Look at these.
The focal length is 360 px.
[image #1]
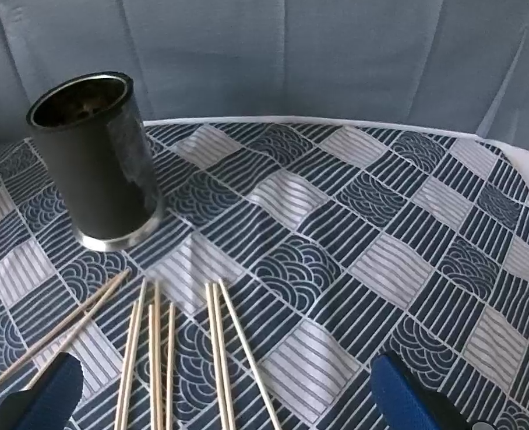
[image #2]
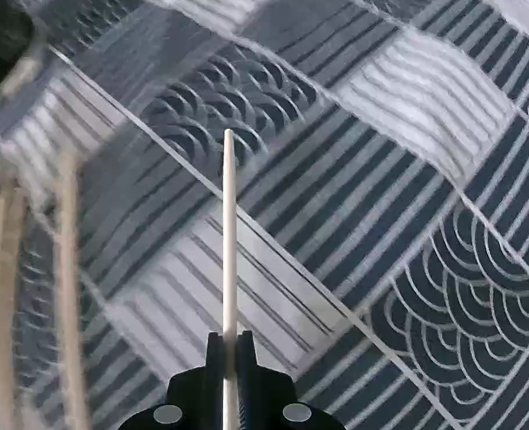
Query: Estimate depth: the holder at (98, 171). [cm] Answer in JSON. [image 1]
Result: {"estimate_cm": 31}
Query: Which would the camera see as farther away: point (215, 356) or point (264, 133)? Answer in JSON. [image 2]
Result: {"estimate": "point (264, 133)"}
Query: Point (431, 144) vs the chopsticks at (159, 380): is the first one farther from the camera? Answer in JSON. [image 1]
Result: {"estimate": true}
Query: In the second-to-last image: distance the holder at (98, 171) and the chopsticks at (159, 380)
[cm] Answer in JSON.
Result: {"estimate_cm": 20}
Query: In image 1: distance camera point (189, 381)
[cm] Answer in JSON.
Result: {"estimate_cm": 28}
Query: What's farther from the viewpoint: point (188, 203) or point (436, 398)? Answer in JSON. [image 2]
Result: {"estimate": "point (188, 203)"}
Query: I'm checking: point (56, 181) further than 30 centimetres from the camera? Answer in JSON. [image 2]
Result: {"estimate": false}
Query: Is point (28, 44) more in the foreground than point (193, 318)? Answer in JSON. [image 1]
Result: {"estimate": false}
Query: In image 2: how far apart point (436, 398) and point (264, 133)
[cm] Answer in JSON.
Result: {"estimate_cm": 14}
